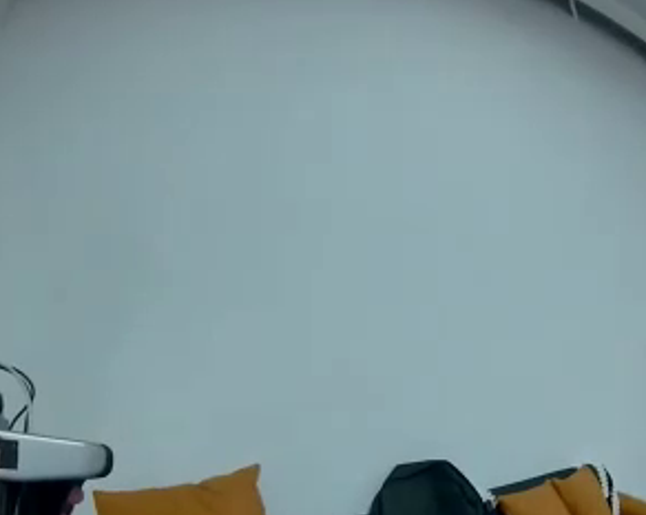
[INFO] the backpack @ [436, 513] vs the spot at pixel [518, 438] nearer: the backpack @ [436, 513]
